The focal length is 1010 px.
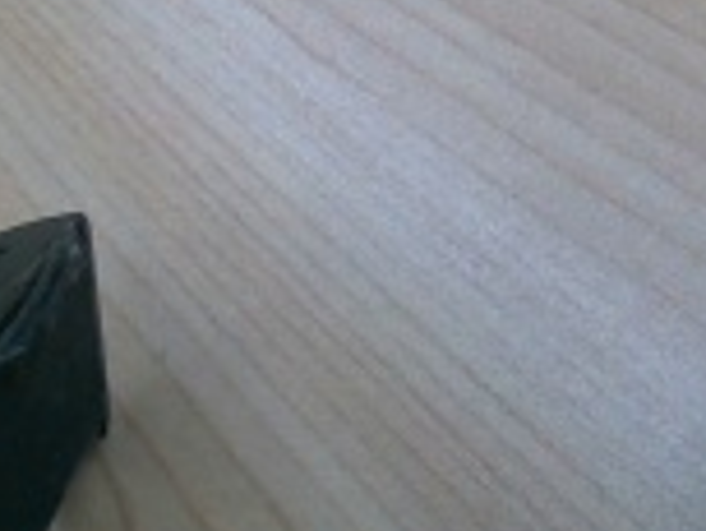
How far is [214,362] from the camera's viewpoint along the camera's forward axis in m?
0.107

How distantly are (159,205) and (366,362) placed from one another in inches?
1.19

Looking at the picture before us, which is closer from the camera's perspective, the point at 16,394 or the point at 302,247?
the point at 16,394

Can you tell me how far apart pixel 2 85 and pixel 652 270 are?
0.262 feet

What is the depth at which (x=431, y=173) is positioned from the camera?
115mm

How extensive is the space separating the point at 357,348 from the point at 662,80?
0.049 metres

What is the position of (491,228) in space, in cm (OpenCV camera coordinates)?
(1.6, -0.4, 11.1)

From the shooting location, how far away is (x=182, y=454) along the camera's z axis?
0.103 meters

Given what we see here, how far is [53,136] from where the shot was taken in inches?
4.70

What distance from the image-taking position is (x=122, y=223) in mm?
114

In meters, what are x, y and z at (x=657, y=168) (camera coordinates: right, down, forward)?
(0.035, -0.011, 0.114)

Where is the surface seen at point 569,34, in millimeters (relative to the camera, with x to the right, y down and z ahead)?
(27, -29, 122)

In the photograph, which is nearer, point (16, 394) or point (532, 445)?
point (16, 394)

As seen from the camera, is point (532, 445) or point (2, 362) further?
point (532, 445)

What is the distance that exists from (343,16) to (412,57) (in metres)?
0.011

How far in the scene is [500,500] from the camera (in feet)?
0.327

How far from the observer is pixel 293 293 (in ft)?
0.360

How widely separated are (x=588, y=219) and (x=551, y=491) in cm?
3.1

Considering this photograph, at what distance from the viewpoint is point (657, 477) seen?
10.0cm

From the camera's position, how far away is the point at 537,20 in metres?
0.123

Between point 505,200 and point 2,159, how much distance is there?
58 millimetres
